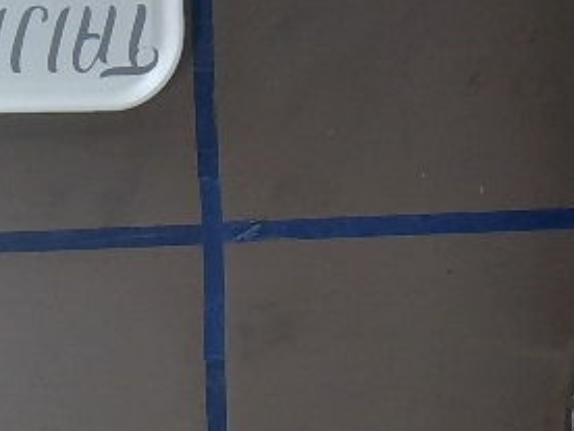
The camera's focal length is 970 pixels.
Query: What's the distance to point (369, 355) from the camera position?
Result: 47.5 cm
Query: what depth is point (279, 425) at
Result: 47.4 cm
Query: Could you estimate how far point (254, 394) is from the camera?
Result: 47.1 cm
Query: How far back from the lens is point (431, 227)?
Result: 47.2 cm
Query: How far into the scene is point (550, 209), counting from the camera?
Result: 47.6 cm
Query: How much distance separates the camera from point (188, 273)?
Result: 46.3 cm
Query: depth of point (194, 150)
Result: 45.9 cm
